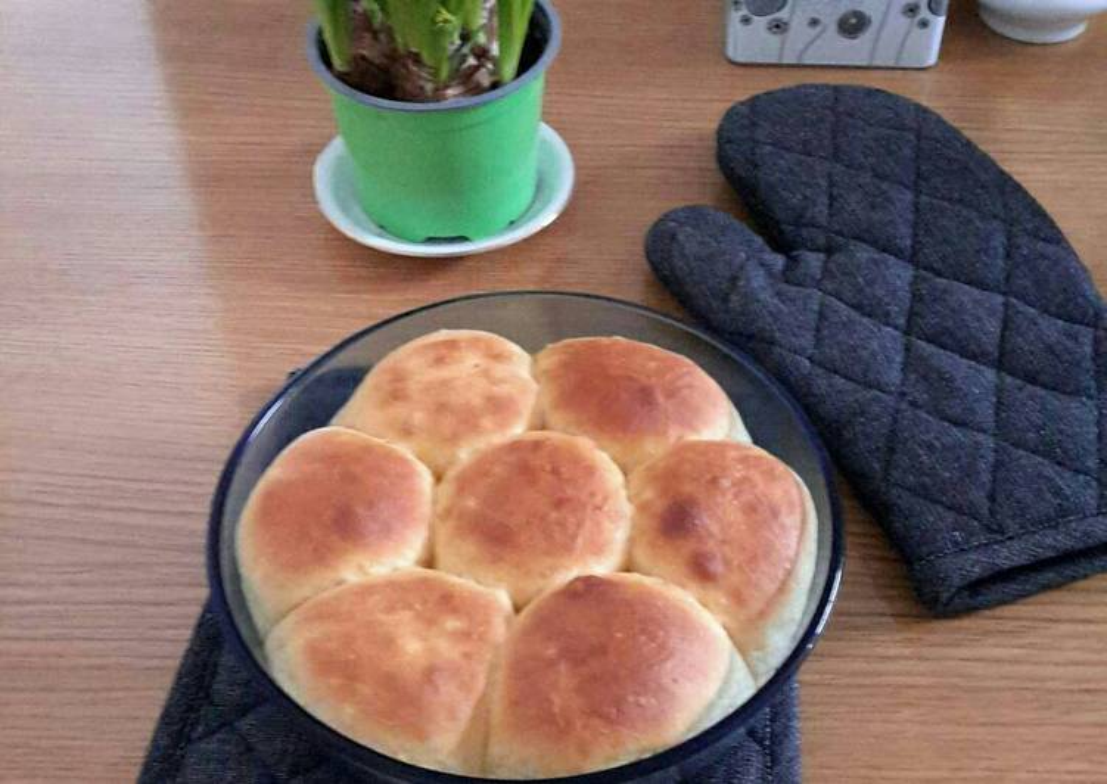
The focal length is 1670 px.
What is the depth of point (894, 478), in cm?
67.9
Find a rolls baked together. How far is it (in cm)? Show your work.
Position in the image: (525, 556)
Endpoints: (242, 574), (812, 543)
Apparent span = sqrt((812 - 242)**2 + (574 - 543)**2) = 571 px
Actual span ~ 20.6 cm
Depth = focal length * actual span / apparent span = 1670 * 20.6 / 571 = 60.2 cm
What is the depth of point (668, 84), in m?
0.95
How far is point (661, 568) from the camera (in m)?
0.61
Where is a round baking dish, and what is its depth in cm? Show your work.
Position in the image: (526, 332)
Endpoints: (217, 491), (832, 482)
Apparent span = sqrt((832 - 217)**2 + (491 - 482)**2) = 615 px
Actual span ~ 24.6 cm
Depth = focal length * actual span / apparent span = 1670 * 24.6 / 615 = 66.8 cm
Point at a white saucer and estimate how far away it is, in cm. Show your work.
Position in the image: (378, 238)
Endpoints: (322, 208), (572, 190)
Apparent span = sqrt((572 - 322)**2 + (208 - 190)**2) = 251 px
Actual span ~ 12.7 cm
Depth = focal length * actual span / apparent span = 1670 * 12.7 / 251 = 84.5 cm
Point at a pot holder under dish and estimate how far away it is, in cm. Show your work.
Position in the image: (280, 755)
Endpoints: (161, 724), (798, 755)
Apparent span = sqrt((798 - 161)**2 + (755 - 724)**2) = 638 px
Actual span ~ 23.3 cm
Depth = focal length * actual span / apparent span = 1670 * 23.3 / 638 = 61.0 cm
